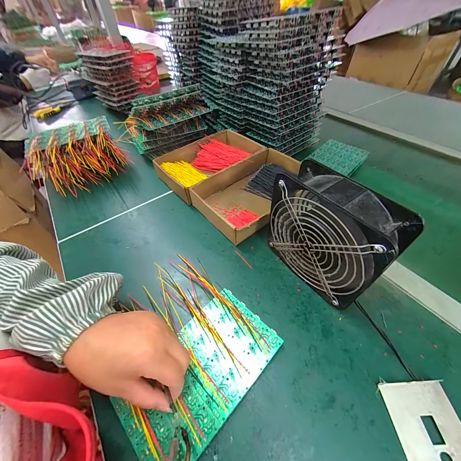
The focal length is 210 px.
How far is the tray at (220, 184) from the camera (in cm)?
47.6
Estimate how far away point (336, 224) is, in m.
0.252
